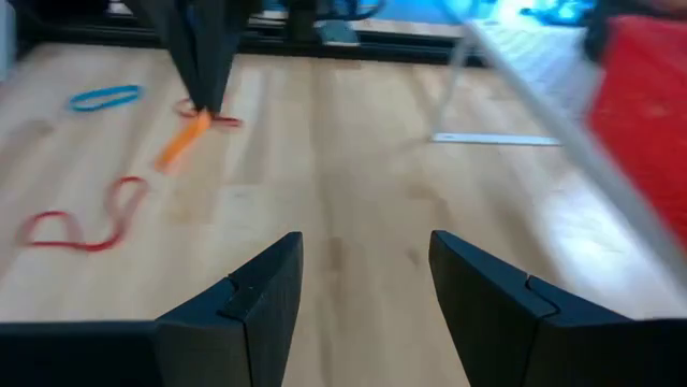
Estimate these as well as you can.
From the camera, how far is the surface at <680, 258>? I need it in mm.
It's roughly 147 millimetres from the lens.
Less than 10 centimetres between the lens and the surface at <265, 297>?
yes
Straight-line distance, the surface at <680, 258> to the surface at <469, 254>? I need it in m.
Estimated: 0.126 metres.
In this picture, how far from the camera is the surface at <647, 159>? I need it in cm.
Somewhere near 16.5 centimetres.
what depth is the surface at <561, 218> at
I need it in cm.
Depth: 34.9 centimetres.
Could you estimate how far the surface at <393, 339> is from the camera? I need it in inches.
The camera is 9.7 inches from the surface at <393, 339>.
